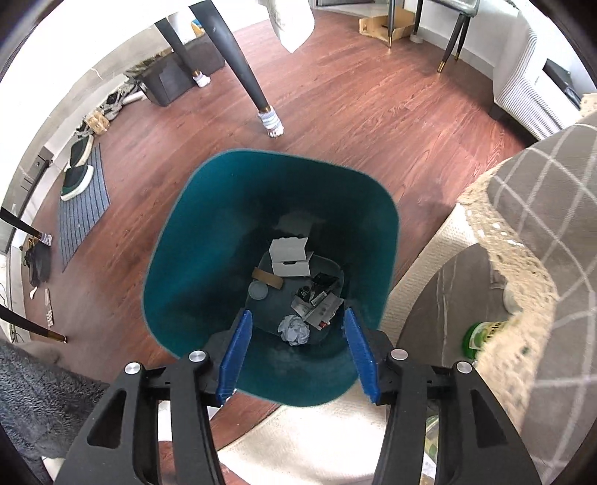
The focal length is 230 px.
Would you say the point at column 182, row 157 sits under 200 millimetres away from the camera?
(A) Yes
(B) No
B
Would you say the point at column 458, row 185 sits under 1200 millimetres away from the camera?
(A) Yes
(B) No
A
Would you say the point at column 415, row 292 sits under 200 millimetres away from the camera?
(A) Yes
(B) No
B
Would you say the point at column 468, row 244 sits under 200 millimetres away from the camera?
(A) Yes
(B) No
B
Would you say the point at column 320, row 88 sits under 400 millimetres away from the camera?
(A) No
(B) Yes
A
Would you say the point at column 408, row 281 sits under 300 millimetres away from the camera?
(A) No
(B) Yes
A
